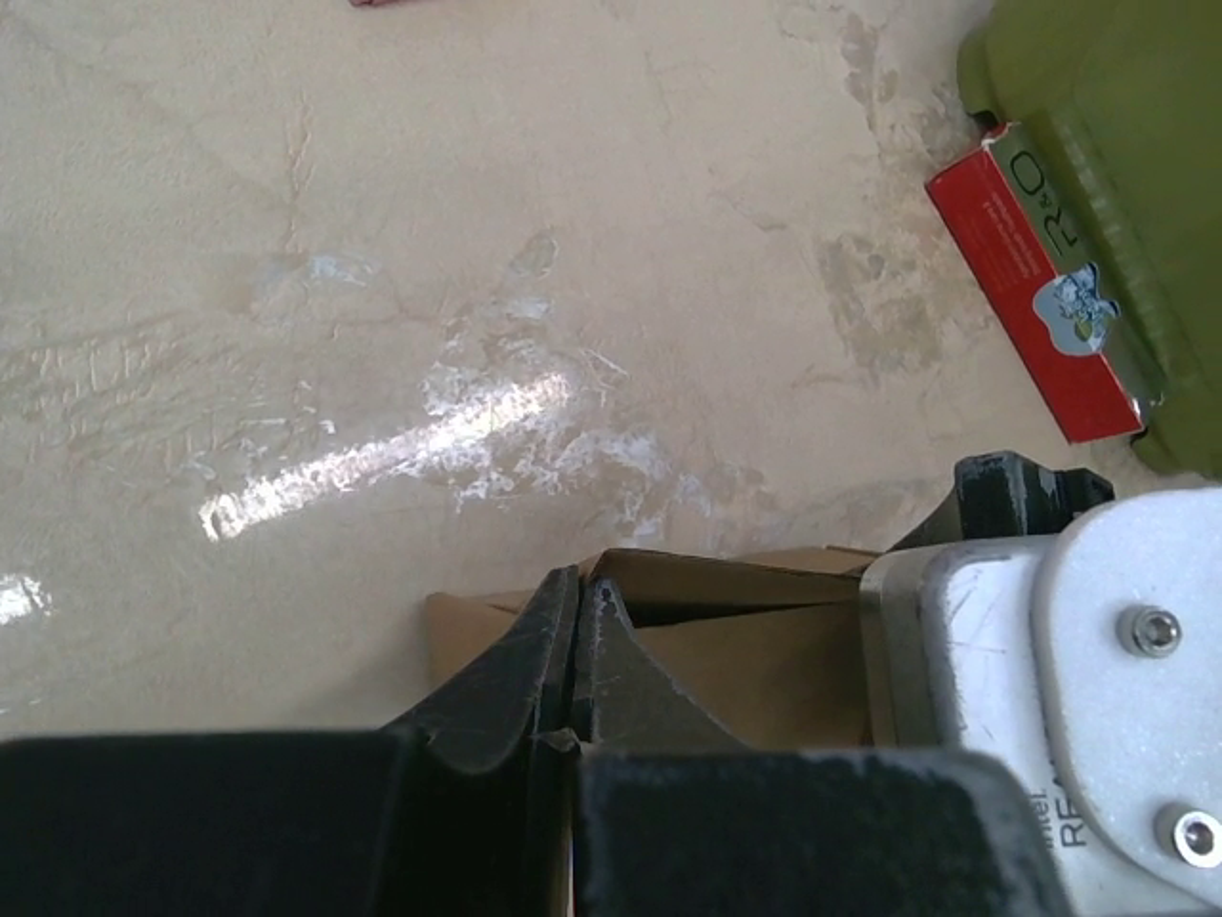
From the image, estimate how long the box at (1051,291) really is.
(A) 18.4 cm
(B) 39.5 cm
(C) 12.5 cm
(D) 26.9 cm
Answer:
(A)
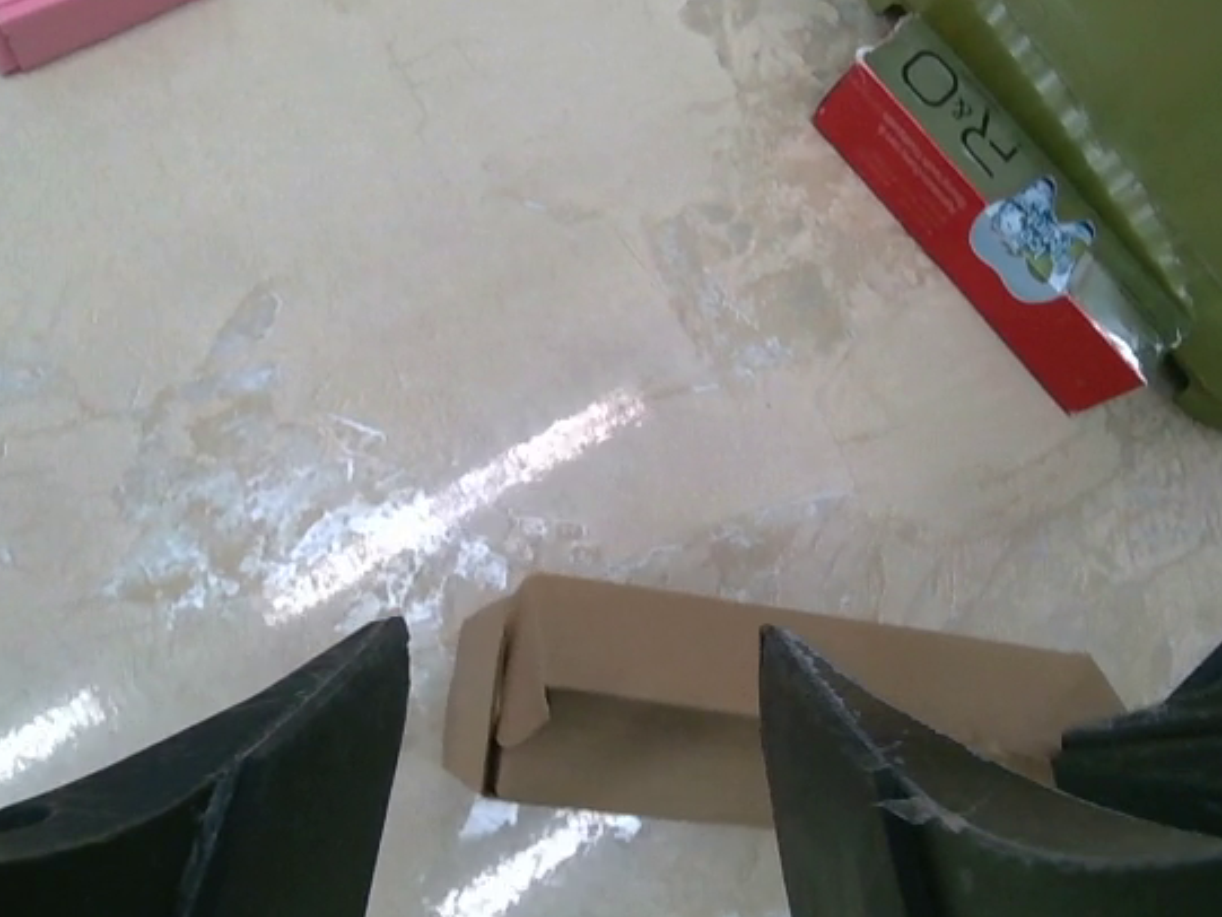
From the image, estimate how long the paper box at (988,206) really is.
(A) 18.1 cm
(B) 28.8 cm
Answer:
(A)
